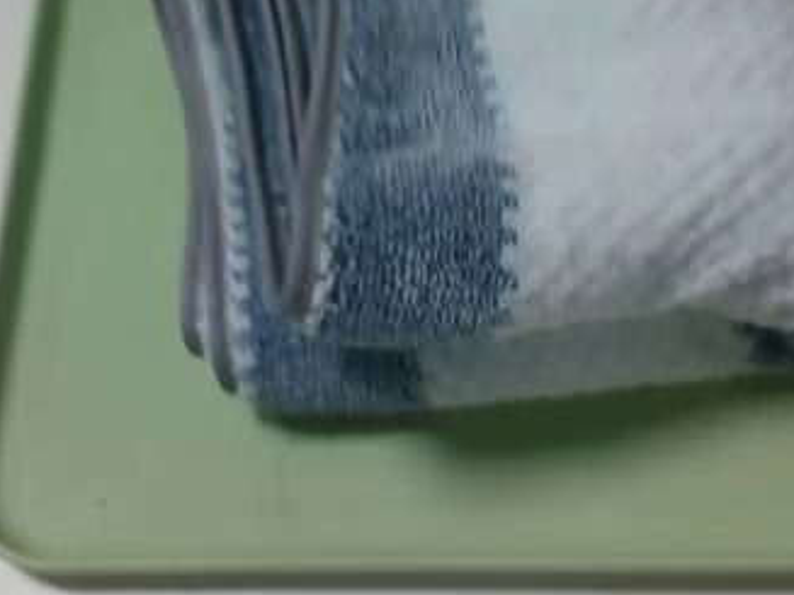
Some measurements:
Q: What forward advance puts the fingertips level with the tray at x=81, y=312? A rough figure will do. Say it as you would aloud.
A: Ten inches.
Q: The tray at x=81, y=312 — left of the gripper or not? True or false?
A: True.
